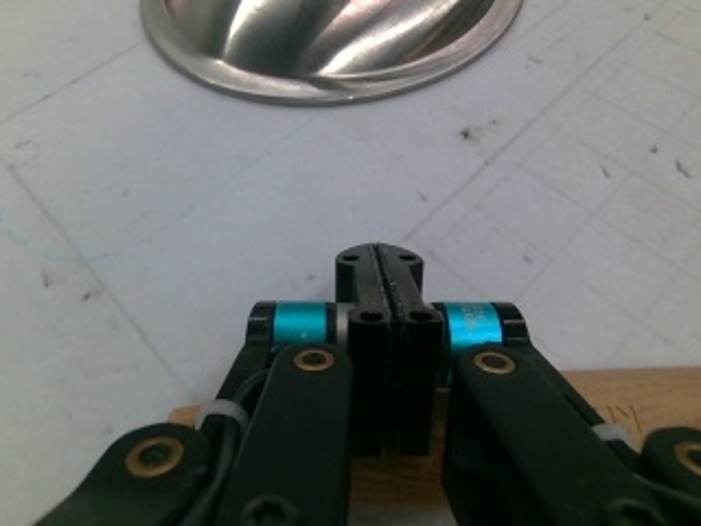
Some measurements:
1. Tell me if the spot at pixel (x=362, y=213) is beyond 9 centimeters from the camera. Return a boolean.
True
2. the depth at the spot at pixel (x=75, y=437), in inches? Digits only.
4.1
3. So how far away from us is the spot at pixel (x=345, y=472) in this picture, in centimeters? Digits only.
5.1
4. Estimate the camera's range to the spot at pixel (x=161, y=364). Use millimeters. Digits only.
112
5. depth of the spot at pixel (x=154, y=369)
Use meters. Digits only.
0.111
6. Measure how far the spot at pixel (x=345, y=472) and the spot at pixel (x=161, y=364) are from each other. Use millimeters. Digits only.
76
